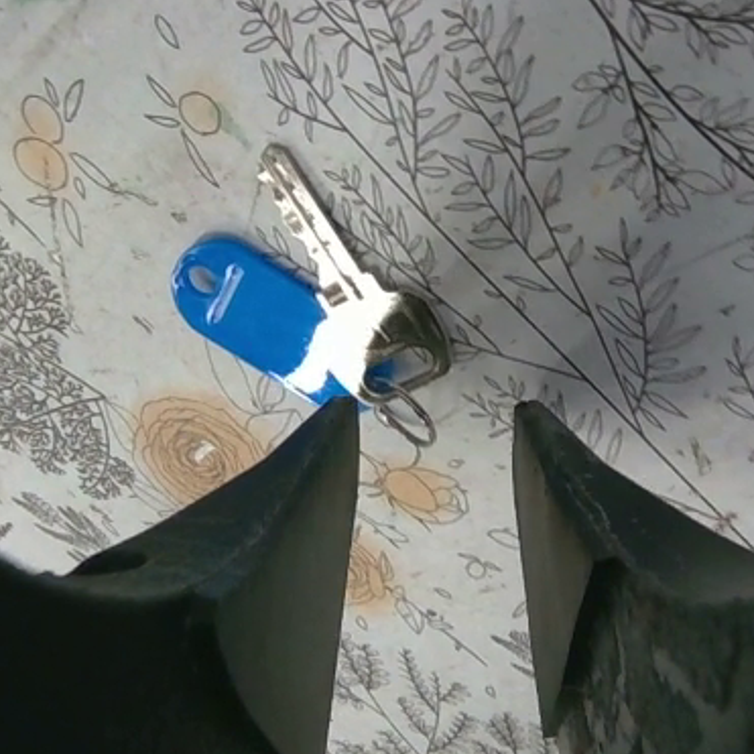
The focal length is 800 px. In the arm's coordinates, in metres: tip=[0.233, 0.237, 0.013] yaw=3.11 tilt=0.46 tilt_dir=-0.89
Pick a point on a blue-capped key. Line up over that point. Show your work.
Blue-capped key: at (234, 293)
Going straight down, the gripper lands at: (449, 389)
Gap right in the picture ≈ -0.043 m
Gap up in the picture ≈ 0.017 m
Picture right, in the arm's axes = (cos(yaw), sin(yaw)) = (cos(3.11), sin(3.11)) = (-1.000, 0.032)
Picture up, in the arm's axes = (-sin(yaw), cos(yaw)) = (-0.032, -1.000)
Move = gap right × picture right + gap up × picture up = -0.043 × (-1.000, 0.032) + 0.017 × (-0.032, -1.000) = (0.042, -0.018) m
Goal = tip + move = (0.233, 0.237) + (0.042, -0.018) = (0.275, 0.219) m
Length of the move = √(0.042² + (-0.018)²) = 0.046 m
Lined up before the move (within 0.02 m)? 0.046 ≥ 0.02, so no
